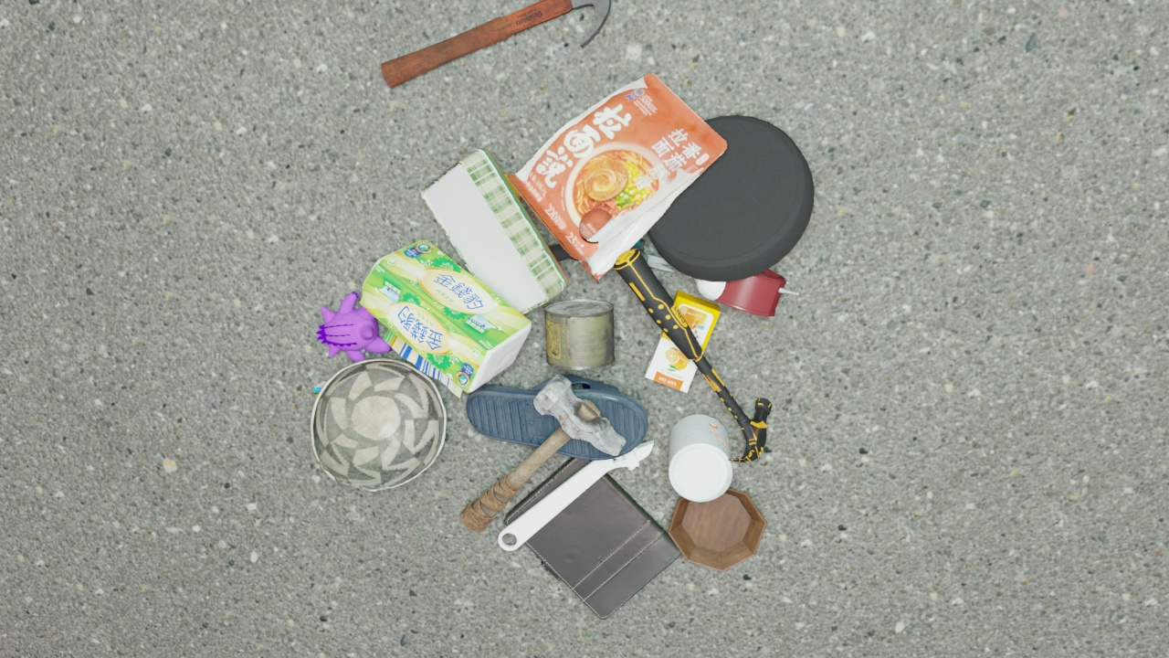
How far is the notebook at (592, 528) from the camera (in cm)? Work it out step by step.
Opposite edges: (543, 481), (643, 587)
True size across the view ≈ 20.7 cm
Size in the image = √((643 − 543)² + (587 − 481)²) = 146 px
Focal length ≈ 840 px
Distance = focal length × true size / size in the image = 840 × 20.7 / 146 = 119.1 cm
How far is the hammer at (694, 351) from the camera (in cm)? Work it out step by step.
Opposite edges: (631, 248), (761, 454)
True size across the view ≈ 29.7 cm
Size in the image = √((761 − 631)² + (454 − 248)²) = 244 px
Distance = focal length × true size / size in the image = 840 × 29.7 / 244 = 102.2 cm
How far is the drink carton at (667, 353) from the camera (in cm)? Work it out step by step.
Opposite edges: (700, 297), (667, 386)
True size across the view ≈ 12.3 cm
Size in the image = √((700 − 667)² + (386 − 297)²) = 95 px
Distance = focal length × true size / size in the image = 840 × 12.3 / 95 = 108.8 cm
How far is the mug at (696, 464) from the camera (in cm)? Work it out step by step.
Opposite edges: (700, 414), (700, 502)
True size across the view ≈ 11.5 cm
Size in the image = 502 − 414 = 88 px
Distance = focal length × true size / size in the image = 840 × 11.5 / 88 = 109.8 cm
